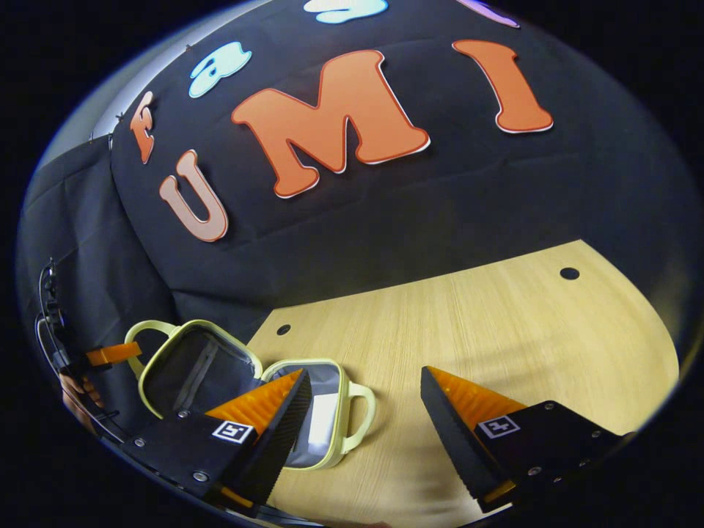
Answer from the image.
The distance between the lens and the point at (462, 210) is 49.3 centimeters.
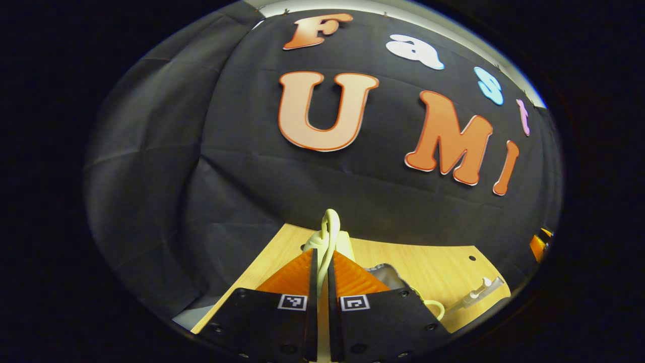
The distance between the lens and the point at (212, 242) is 44.6 centimeters.
